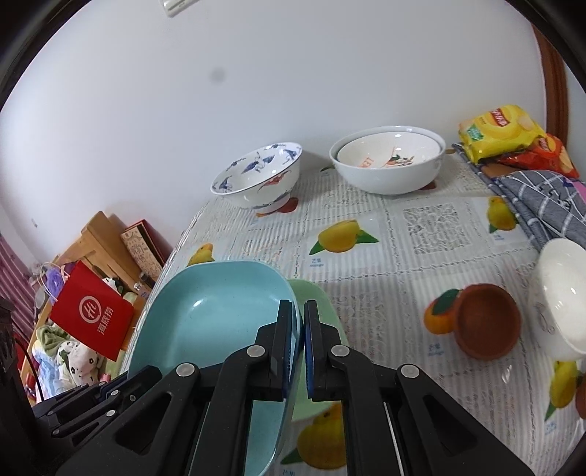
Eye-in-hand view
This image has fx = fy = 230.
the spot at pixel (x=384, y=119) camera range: 37.2 cm
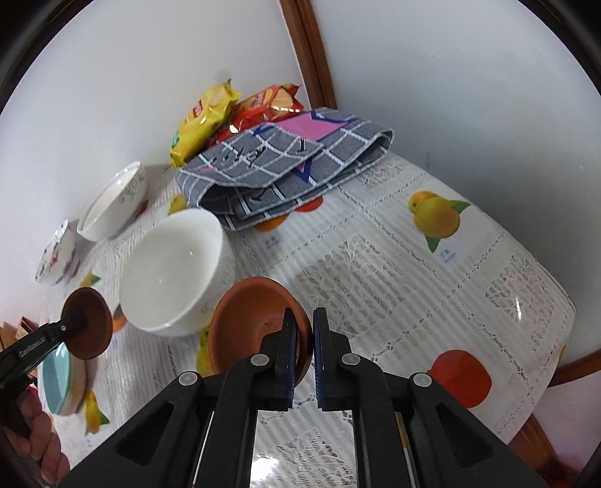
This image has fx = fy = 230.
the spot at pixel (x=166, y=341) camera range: 19.1 cm
